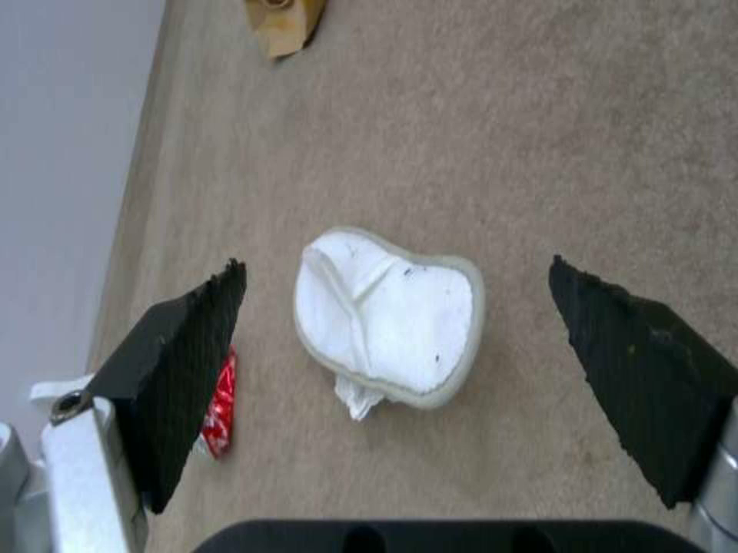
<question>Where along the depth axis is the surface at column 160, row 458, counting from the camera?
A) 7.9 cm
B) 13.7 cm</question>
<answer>A</answer>
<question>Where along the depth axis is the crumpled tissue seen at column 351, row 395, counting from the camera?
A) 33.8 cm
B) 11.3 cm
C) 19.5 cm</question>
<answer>A</answer>
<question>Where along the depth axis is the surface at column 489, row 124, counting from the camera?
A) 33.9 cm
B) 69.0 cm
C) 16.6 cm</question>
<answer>A</answer>
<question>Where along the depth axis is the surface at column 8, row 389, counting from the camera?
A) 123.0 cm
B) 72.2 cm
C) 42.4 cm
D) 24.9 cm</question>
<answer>B</answer>
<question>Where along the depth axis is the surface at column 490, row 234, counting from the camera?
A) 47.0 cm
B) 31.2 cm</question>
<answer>B</answer>
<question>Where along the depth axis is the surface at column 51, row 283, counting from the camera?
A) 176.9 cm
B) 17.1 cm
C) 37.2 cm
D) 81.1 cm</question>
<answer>D</answer>
